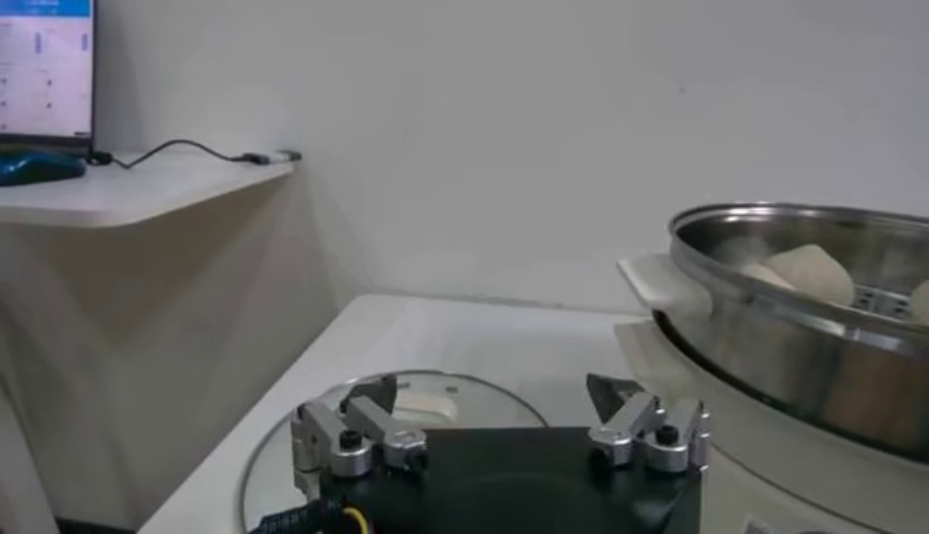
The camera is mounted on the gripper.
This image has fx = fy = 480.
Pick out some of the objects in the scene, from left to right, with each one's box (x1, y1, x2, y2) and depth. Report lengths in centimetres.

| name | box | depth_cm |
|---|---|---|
| computer monitor | [0, 0, 96, 149] | 67.5 |
| blue computer mouse | [0, 151, 86, 187] | 49.3 |
| black usb cable | [87, 139, 302, 170] | 68.9 |
| glass pot lid | [240, 370, 547, 531] | 40.8 |
| white steamed bun | [764, 244, 855, 306] | 39.2 |

